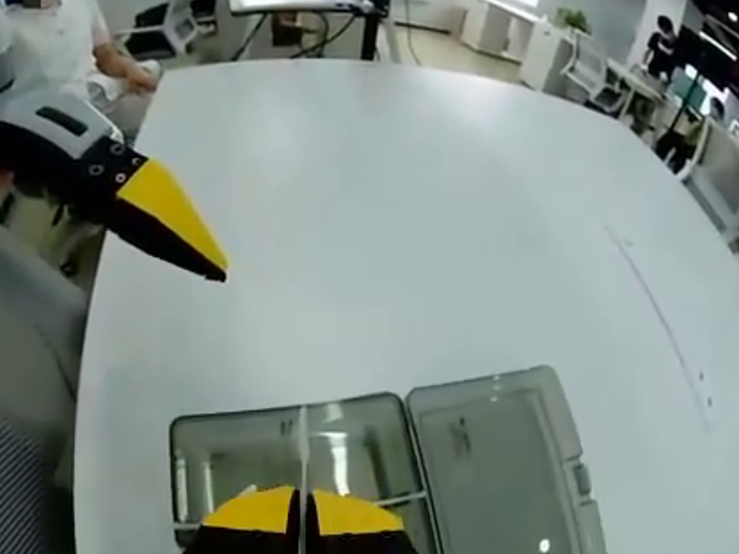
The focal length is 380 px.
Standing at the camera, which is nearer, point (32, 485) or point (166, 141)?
point (32, 485)

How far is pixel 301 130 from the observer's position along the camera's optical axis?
41.9 centimetres

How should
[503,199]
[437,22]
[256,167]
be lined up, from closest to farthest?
[256,167], [503,199], [437,22]

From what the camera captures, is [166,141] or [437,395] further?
[166,141]

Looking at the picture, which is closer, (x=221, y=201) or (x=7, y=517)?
(x=7, y=517)

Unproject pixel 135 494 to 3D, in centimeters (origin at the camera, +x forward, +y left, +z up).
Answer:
(15.6, 12.9, -12.3)

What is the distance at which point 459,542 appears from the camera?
154 mm

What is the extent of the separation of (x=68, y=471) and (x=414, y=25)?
5.004 metres

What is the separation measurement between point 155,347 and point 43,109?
173 mm

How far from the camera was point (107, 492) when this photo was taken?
0.151 m

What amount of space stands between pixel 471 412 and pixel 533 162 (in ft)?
1.351

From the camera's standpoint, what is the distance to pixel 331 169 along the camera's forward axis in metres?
0.373

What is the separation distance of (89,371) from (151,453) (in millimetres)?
77

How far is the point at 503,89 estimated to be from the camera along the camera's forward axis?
0.693 metres

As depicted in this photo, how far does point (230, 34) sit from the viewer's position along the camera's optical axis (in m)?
2.141

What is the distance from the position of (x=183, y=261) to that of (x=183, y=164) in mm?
287

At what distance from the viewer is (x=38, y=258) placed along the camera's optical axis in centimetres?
19.1

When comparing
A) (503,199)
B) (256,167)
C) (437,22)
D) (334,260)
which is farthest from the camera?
(437,22)

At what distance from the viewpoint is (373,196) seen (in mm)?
356

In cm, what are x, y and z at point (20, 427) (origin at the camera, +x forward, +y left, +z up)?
(14.5, 21.6, -8.9)

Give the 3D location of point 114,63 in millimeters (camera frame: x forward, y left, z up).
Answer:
(902, 799, 767)

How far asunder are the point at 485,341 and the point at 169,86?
574mm

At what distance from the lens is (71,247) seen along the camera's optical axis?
105.9 centimetres
